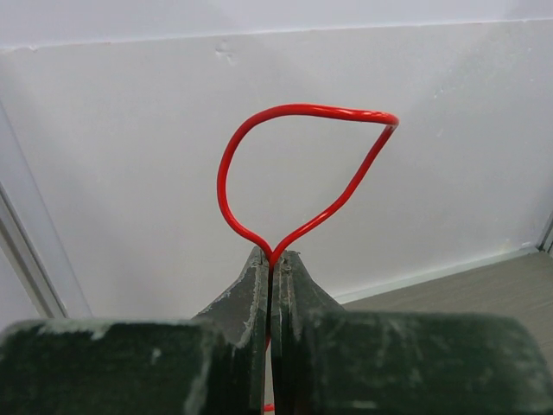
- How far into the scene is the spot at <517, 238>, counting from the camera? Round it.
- 0.99 metres
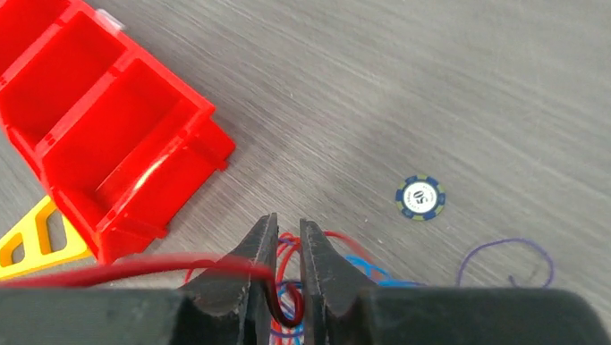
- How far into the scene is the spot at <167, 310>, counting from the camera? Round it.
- 0.04 metres
